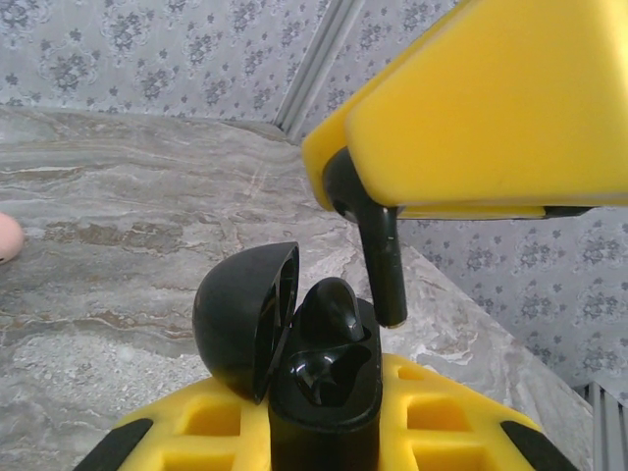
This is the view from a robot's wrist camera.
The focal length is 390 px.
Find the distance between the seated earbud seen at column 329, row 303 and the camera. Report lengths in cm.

About 8.4 centimeters from the camera.

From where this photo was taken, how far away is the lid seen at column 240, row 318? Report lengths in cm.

Roughly 6.4 centimeters.

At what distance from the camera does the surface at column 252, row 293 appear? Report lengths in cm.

It's roughly 6.9 centimeters from the lens.

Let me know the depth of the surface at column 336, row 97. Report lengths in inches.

Roughly 30.5 inches from the viewpoint.

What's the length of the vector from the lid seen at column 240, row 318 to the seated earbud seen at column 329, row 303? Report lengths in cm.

Approximately 2.5 centimeters.

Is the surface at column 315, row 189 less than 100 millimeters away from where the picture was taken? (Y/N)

Y

